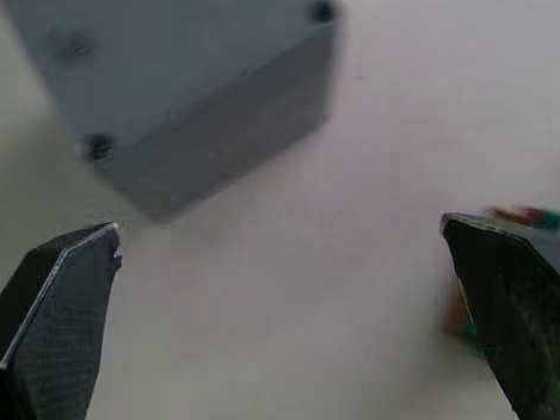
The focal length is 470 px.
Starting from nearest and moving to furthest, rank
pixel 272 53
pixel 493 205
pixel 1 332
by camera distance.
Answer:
pixel 1 332, pixel 272 53, pixel 493 205

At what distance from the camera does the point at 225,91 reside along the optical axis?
117 mm

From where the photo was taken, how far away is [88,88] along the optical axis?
11.7 cm

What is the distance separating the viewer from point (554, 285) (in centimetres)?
6.9

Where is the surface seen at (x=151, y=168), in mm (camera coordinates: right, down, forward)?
(-36, -12, 129)

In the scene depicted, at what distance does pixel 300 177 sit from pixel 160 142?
0.063m

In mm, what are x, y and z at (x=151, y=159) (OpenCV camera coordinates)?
(-35, -14, 124)

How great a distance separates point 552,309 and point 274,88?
0.291 feet

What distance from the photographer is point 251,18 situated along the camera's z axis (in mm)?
122

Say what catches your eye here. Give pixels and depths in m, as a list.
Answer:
- lid [164,30]: 0.121 m

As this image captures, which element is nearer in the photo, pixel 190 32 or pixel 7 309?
pixel 7 309

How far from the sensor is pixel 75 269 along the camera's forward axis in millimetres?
75

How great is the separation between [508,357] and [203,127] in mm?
89

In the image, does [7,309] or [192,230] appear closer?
[7,309]

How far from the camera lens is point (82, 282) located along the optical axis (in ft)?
0.257

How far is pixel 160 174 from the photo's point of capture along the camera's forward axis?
13.5cm

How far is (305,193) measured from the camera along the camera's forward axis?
0.167 m

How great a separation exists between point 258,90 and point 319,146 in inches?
1.98
